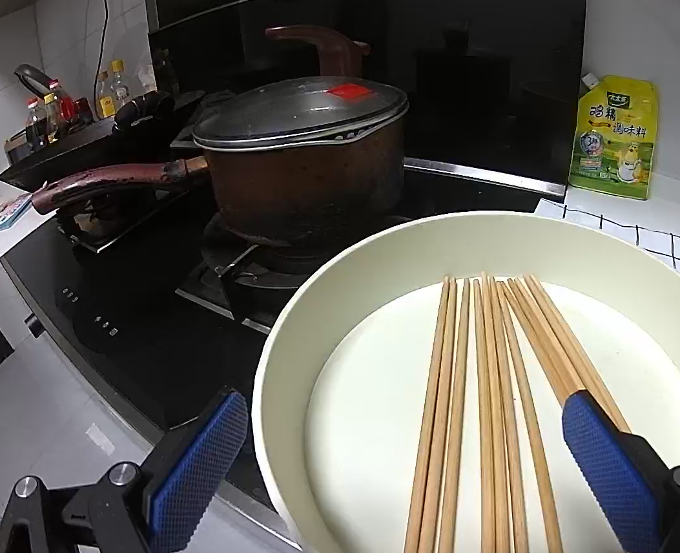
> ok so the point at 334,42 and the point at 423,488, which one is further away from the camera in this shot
the point at 334,42
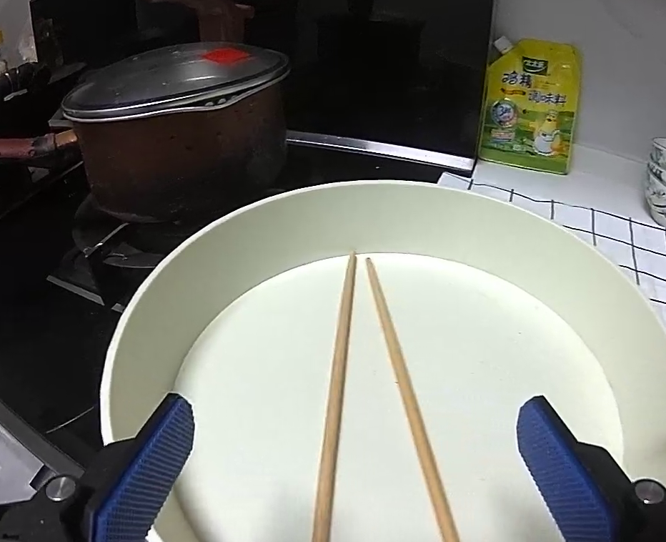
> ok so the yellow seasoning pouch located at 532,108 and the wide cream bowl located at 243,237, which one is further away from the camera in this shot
the yellow seasoning pouch
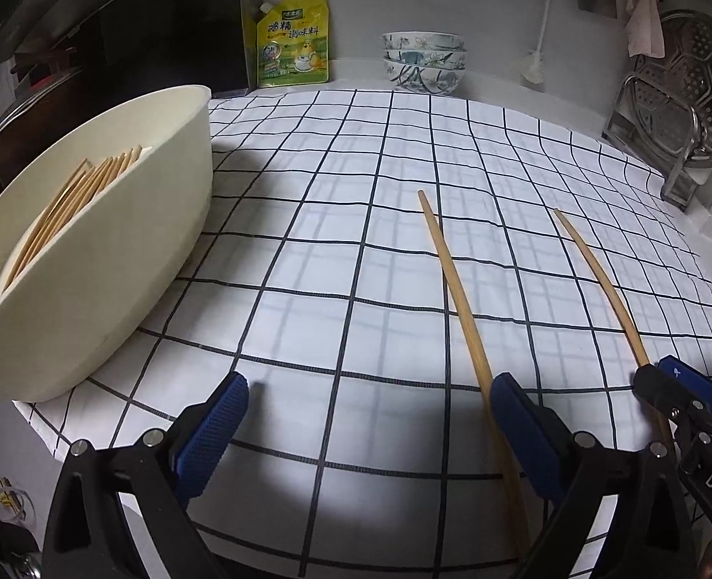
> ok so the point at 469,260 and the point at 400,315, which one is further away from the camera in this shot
the point at 469,260
